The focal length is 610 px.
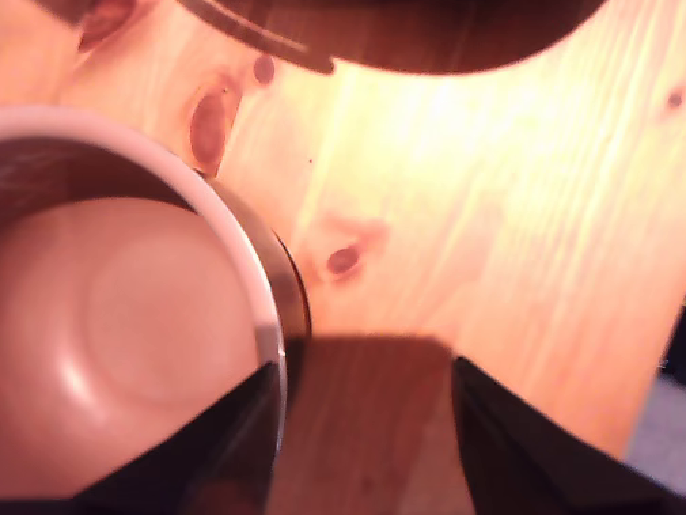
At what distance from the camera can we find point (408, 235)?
274 millimetres

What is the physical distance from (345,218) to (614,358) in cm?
13.1

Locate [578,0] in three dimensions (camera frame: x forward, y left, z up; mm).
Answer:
(255, -98, 107)

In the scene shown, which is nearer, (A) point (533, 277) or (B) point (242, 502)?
(B) point (242, 502)

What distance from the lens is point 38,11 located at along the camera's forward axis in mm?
277

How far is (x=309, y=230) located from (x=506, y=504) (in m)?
0.191

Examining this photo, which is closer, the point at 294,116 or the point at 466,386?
the point at 466,386

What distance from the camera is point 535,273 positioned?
10.59 inches

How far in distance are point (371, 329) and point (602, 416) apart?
0.350 feet

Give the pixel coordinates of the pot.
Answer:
(78, 320)

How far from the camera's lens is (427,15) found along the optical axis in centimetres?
26.1

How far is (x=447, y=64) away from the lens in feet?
0.864

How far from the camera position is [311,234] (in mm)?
278

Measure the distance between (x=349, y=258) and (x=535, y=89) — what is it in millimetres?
109

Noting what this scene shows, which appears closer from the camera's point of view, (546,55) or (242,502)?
(242,502)

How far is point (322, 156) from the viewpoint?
27.5 cm

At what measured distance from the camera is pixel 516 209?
26.7 centimetres

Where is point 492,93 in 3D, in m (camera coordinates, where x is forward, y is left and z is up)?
(0.263, -0.064, 0.071)
